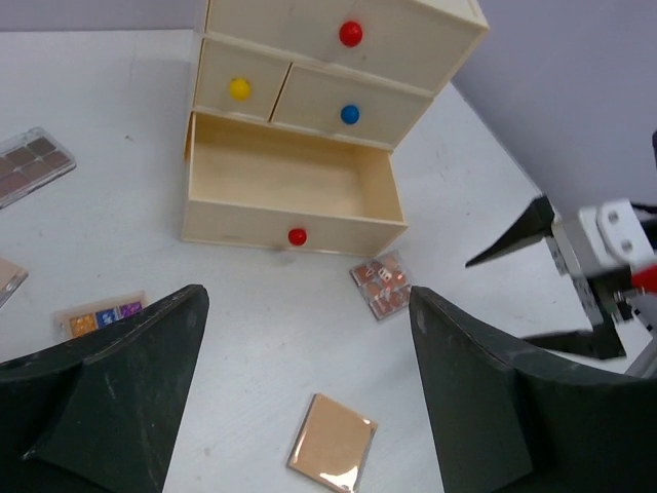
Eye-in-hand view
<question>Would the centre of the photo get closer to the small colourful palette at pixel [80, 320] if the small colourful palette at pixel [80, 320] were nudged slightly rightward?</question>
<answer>yes</answer>
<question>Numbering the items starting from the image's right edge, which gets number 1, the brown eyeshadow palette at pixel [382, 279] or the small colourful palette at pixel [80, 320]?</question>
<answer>the brown eyeshadow palette</answer>
